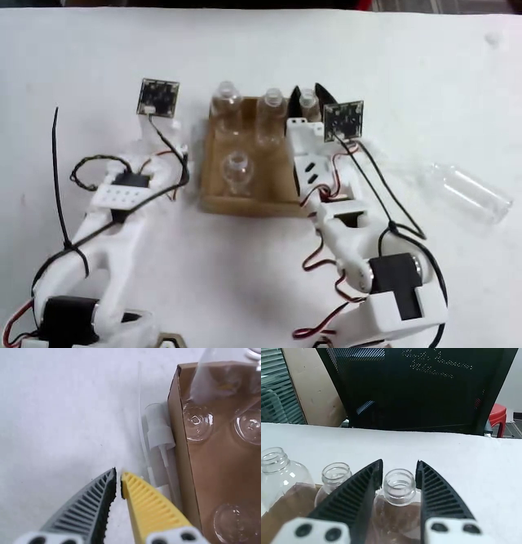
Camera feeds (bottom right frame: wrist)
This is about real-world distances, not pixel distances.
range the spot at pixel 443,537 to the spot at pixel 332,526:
0.04 meters.
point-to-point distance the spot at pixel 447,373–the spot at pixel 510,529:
0.35 meters.
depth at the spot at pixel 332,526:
0.08 meters.
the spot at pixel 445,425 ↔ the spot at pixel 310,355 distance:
0.85 meters.
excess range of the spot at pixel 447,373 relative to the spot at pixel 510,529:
0.22 meters.
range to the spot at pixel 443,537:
0.07 meters.
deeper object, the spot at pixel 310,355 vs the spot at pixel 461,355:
The spot at pixel 310,355.
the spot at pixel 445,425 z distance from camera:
0.54 meters.
